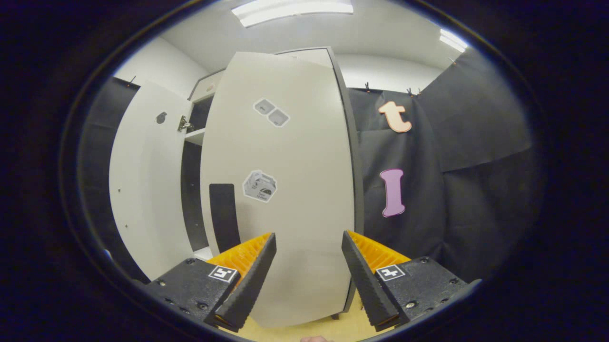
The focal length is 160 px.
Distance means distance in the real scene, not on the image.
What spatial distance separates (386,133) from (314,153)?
0.727 meters

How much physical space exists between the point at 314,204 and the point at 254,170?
119 mm

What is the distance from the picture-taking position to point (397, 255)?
0.084m

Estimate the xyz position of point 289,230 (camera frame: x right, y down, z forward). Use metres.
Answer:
(-0.027, 0.105, 0.238)

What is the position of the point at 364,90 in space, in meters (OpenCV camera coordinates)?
(0.429, -0.706, 0.883)

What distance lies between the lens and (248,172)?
24.1cm

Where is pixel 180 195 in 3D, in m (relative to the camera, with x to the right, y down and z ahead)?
(-0.389, 0.074, 0.348)

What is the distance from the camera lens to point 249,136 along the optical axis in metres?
0.249

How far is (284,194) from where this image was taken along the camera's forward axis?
245mm

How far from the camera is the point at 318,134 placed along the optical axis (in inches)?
10.40

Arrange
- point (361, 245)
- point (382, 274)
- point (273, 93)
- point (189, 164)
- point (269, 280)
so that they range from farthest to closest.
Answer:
1. point (189, 164)
2. point (273, 93)
3. point (269, 280)
4. point (361, 245)
5. point (382, 274)

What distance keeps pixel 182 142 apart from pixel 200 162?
0.119 metres

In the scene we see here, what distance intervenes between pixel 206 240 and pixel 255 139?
47.6cm

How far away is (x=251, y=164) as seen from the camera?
244mm

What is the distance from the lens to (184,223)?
340mm

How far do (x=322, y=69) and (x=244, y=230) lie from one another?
44.3 cm

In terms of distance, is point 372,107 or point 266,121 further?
point 372,107

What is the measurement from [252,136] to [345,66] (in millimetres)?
1267

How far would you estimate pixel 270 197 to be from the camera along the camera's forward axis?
0.241 meters

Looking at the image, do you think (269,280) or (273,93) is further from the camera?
(273,93)

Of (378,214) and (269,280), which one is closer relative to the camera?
(269,280)

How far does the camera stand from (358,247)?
0.111 metres

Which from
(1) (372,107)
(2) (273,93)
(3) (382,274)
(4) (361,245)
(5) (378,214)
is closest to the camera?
(3) (382,274)
